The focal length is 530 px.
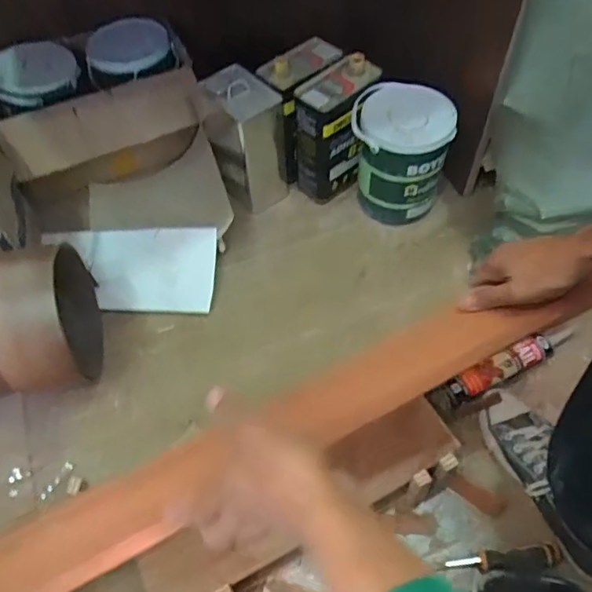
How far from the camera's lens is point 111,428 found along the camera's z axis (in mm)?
878

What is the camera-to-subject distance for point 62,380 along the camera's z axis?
797mm

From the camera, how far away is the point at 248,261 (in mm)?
1041

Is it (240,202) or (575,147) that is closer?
(575,147)

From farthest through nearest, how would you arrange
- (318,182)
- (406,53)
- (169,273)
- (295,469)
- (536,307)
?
(406,53)
(318,182)
(169,273)
(536,307)
(295,469)

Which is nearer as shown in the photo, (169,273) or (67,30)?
(169,273)

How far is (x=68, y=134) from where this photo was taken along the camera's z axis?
1.026 meters

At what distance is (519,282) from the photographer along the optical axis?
0.579 metres

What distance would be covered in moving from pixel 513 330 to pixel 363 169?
537 mm

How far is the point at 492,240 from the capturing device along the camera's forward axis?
95.0 centimetres

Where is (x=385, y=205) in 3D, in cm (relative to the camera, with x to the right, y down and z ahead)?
(17.7, -18.0, 105.3)

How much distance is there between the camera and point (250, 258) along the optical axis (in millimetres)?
1046

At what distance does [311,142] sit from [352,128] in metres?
0.090

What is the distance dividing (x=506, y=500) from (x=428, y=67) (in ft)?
3.296

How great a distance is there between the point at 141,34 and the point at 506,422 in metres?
1.022

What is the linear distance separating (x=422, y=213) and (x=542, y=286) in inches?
20.51

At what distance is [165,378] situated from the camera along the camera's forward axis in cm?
92.2

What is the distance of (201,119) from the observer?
105.5 centimetres

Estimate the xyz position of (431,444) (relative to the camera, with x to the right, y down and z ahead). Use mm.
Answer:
(205, 225, 804)

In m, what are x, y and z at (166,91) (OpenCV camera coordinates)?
(-0.253, -0.398, 1.032)

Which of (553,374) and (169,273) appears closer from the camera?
(553,374)

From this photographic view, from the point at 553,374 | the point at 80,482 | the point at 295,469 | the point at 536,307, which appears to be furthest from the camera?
the point at 553,374

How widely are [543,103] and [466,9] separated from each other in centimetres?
36.8
